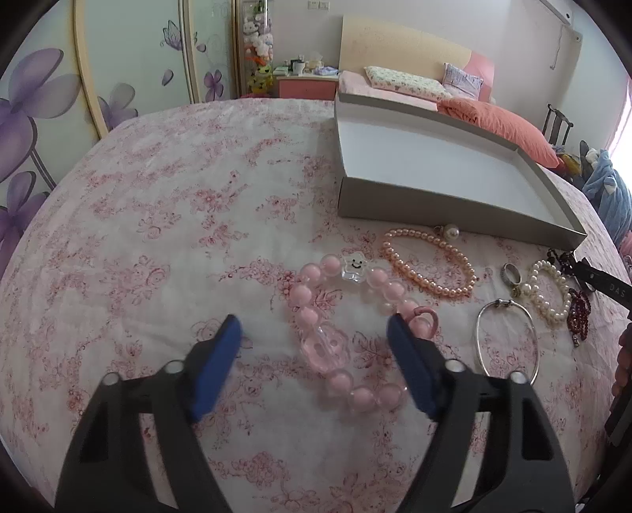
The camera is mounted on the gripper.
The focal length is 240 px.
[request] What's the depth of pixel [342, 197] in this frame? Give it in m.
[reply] 0.157 m
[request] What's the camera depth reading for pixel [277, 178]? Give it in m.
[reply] 0.197 m
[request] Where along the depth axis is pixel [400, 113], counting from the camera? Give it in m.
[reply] 0.277 m
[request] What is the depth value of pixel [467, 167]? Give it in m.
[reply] 0.241 m
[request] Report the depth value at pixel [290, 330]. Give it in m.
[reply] 0.123 m
